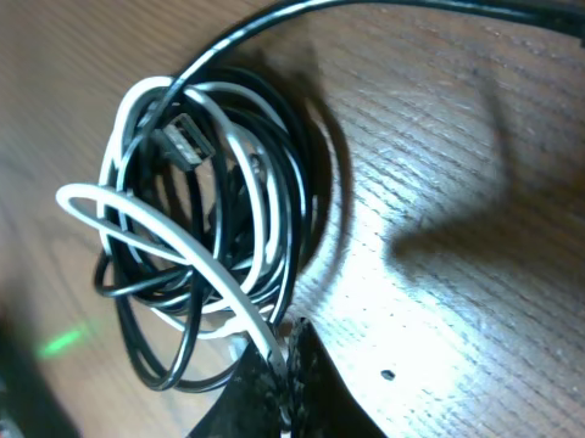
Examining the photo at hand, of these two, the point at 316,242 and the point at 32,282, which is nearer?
the point at 316,242

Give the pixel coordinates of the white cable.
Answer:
(117, 140)

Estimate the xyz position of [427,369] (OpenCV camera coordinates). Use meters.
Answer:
(0.038, 0.043, 0.114)

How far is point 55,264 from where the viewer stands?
0.800 feet

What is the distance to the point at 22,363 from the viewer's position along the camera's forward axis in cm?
33.6

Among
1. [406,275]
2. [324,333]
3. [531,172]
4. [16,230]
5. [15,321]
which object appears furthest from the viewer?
[15,321]

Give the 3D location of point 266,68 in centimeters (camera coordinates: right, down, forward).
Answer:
(-0.8, -4.5, 11.8)

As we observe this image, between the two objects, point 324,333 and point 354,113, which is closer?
point 354,113

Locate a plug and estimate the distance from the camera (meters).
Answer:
[183,136], 0.113 meters

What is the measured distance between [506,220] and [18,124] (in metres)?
0.253

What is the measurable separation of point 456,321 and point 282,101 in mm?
77

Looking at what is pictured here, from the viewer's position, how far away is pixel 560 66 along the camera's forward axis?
0.080 meters

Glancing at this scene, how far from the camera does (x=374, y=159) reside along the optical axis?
106 millimetres

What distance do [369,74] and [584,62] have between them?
44mm

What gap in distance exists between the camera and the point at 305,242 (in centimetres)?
12.4

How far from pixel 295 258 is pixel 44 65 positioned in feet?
0.565

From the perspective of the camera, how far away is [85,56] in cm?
16.9

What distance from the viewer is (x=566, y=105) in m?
0.081

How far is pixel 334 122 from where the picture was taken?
0.362 ft

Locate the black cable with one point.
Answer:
(306, 183)
